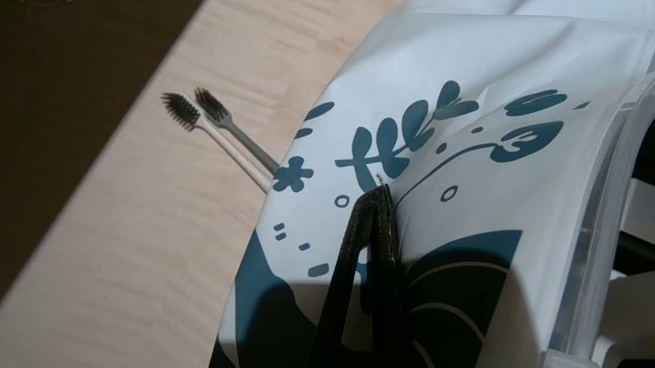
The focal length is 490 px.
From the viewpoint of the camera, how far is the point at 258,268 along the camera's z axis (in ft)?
0.382

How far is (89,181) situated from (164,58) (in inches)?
3.52

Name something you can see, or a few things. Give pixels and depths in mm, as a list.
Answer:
- toothbrush [221, 139]: 299 mm
- printed bag [507, 167]: 88 mm

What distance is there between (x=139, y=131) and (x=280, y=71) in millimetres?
94

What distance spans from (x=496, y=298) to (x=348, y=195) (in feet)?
0.179

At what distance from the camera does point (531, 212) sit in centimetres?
7.8

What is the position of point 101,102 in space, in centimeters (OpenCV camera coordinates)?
(-13.6, -4.9, 30.8)

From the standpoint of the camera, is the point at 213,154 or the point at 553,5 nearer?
the point at 553,5

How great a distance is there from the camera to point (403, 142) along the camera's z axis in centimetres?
12.9

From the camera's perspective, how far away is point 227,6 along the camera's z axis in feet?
1.094

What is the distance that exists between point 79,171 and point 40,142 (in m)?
0.030

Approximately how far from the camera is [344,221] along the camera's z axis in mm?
120

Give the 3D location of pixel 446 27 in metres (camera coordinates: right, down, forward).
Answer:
(0.033, -0.042, 0.135)

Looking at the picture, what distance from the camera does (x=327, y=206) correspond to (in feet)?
0.403

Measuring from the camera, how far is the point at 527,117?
0.098 meters

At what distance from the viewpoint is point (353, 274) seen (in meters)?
0.096

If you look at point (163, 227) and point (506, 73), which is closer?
point (506, 73)
